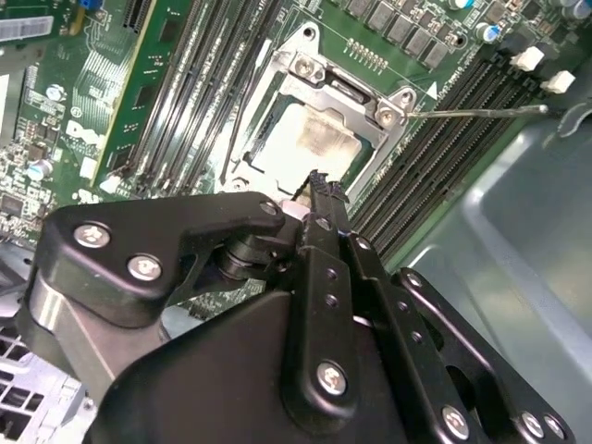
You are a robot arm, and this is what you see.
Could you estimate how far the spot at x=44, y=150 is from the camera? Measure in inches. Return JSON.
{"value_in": 7}
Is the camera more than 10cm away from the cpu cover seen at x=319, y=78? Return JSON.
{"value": true}
